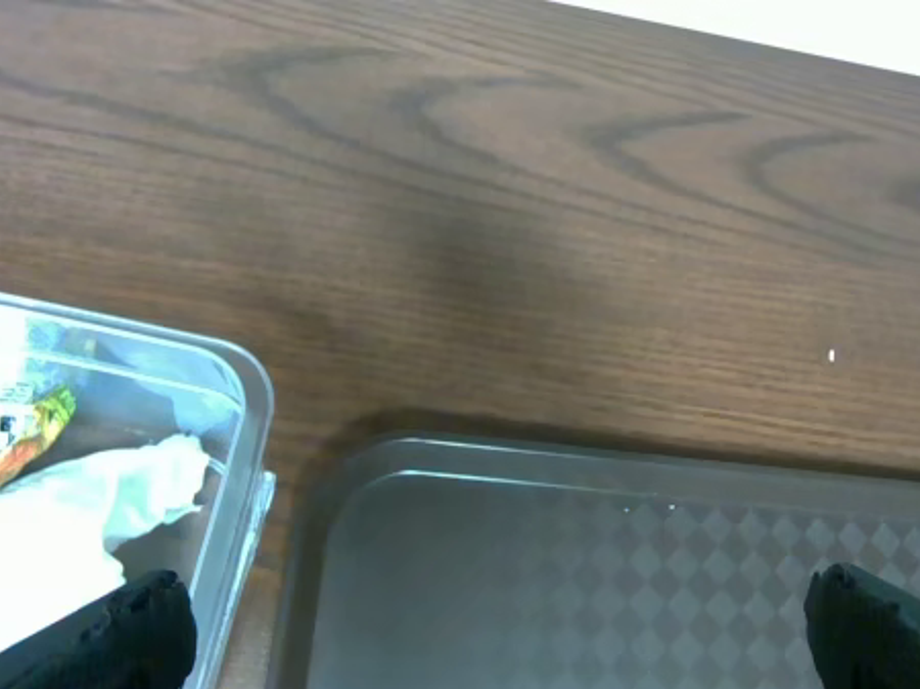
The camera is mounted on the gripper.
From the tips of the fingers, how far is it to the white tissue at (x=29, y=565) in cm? 21.1 cm
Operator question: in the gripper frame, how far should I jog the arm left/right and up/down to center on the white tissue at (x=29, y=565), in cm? left: 16.1 cm; down: 8.9 cm
